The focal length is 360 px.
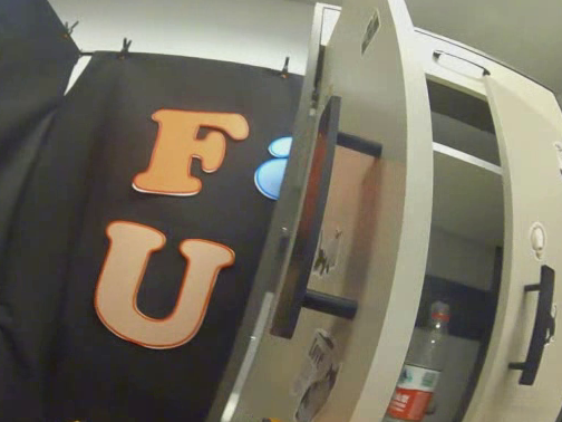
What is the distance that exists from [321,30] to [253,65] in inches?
25.25

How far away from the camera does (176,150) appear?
39.25 inches

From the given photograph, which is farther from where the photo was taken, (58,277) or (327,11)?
(58,277)

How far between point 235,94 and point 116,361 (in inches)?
38.57

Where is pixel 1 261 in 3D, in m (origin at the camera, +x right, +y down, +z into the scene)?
(-0.720, 0.135, 0.711)

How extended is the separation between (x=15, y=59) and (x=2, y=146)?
11.80 inches

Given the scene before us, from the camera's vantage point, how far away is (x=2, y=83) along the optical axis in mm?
672

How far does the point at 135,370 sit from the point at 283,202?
69.5 centimetres

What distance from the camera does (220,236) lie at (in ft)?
3.013

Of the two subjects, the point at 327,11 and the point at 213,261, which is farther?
the point at 213,261

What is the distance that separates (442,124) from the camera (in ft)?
2.267

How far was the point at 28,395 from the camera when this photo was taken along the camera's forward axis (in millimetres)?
673

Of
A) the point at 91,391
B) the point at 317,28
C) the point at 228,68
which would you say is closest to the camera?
the point at 317,28

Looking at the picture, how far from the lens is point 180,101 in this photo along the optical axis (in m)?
1.075

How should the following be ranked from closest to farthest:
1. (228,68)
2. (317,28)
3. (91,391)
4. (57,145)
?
(317,28)
(91,391)
(57,145)
(228,68)

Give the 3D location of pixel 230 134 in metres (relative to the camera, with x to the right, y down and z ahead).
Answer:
(-0.140, -0.257, 1.027)

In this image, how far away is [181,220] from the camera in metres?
0.922

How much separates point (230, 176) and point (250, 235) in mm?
194

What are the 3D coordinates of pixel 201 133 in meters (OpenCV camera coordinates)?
(-0.226, -0.266, 1.024)

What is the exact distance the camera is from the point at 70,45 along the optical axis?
40.39 inches

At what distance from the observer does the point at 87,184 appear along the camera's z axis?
3.063ft

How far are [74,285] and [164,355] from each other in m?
0.338
